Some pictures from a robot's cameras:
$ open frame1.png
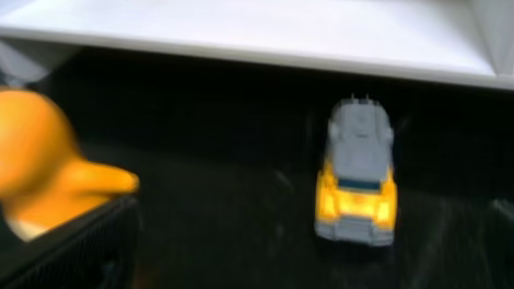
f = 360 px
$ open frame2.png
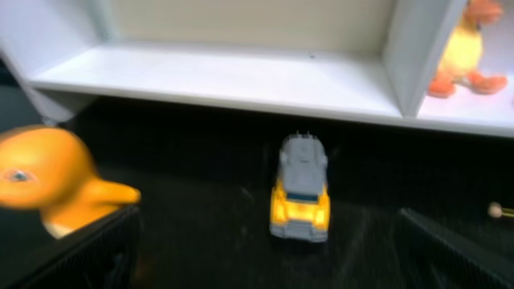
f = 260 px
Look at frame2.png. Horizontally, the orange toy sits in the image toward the left.
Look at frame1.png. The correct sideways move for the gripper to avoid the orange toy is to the right.
